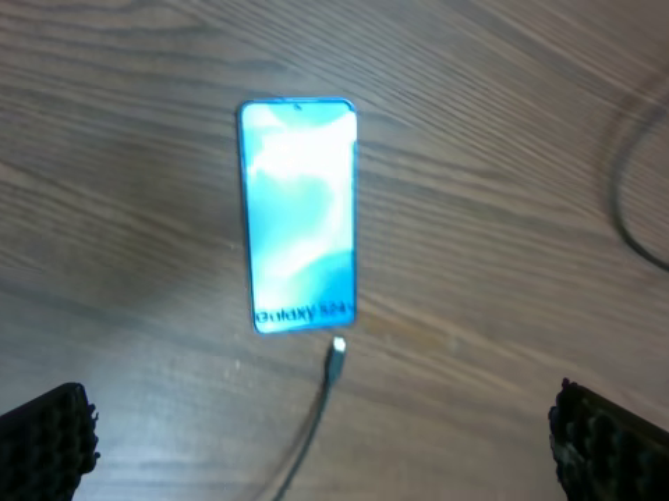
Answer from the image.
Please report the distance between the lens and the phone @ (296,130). 289 millimeters
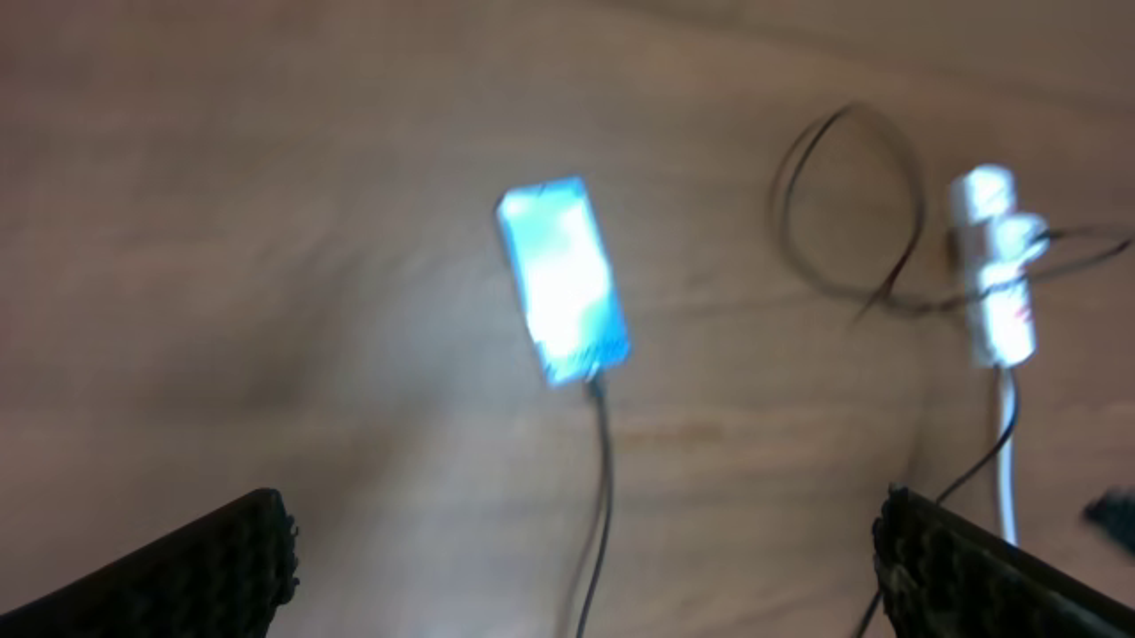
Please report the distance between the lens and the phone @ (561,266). 478 millimeters
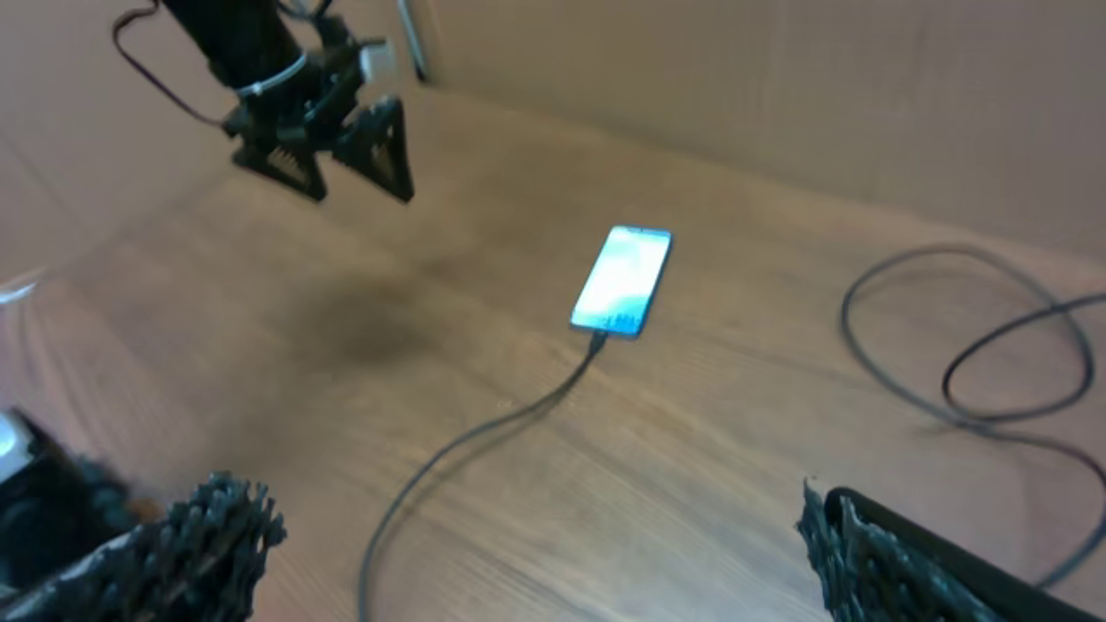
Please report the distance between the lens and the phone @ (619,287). 605 millimeters
